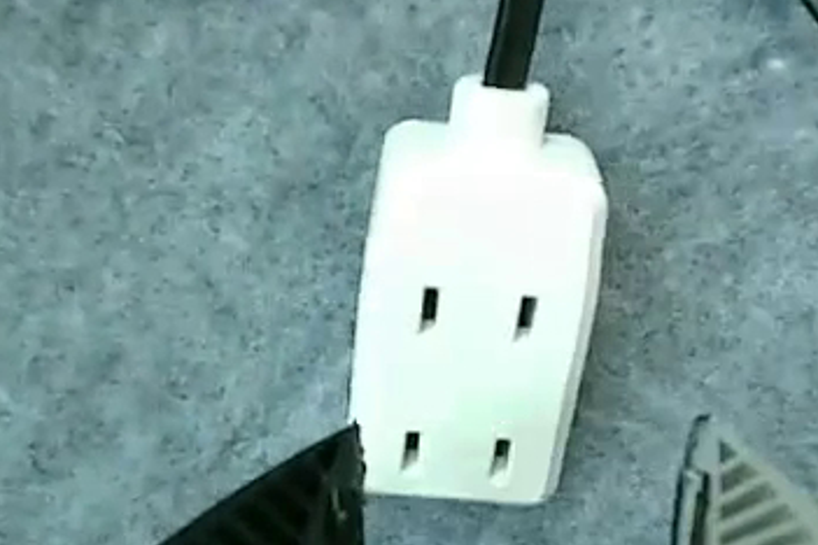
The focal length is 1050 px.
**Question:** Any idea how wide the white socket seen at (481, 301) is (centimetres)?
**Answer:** 2.9 centimetres

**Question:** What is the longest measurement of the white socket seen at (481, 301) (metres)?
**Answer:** 0.054 metres

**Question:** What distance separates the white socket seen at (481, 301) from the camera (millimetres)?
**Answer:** 131 millimetres

